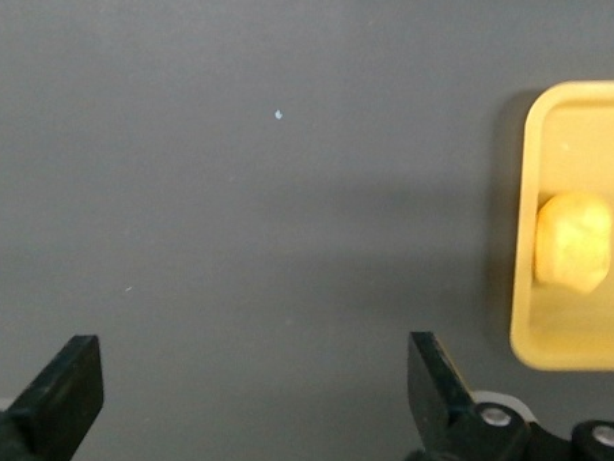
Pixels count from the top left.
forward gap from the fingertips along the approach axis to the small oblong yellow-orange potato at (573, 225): 28 centimetres
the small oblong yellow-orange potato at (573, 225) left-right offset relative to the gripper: 25 centimetres right
